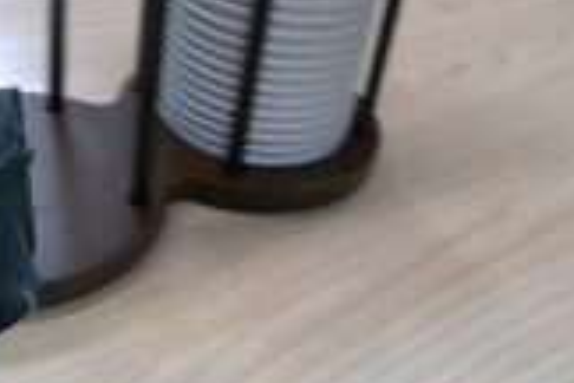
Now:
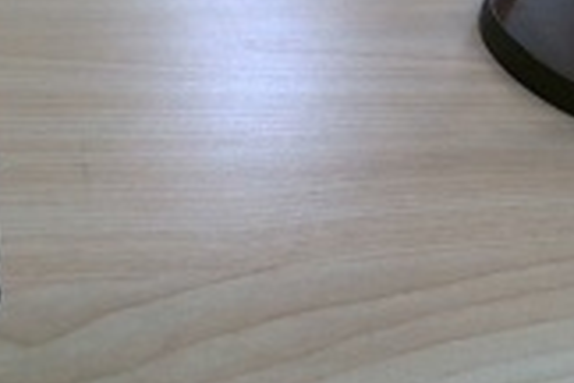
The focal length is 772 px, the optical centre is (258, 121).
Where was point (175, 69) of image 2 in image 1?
out of view
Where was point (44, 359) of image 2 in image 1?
out of view
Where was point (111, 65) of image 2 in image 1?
out of view
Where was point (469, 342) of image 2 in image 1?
out of view
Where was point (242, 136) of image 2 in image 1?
out of view
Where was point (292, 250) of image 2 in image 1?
out of view
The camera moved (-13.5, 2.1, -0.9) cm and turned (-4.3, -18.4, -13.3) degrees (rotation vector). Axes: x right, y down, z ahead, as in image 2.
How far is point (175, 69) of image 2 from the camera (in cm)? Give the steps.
Match in image 1: out of view, so can't triangulate
Depth: about 23.9 cm
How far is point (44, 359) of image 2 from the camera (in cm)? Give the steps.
Match in image 1: out of view, so can't triangulate
Depth: about 15.5 cm
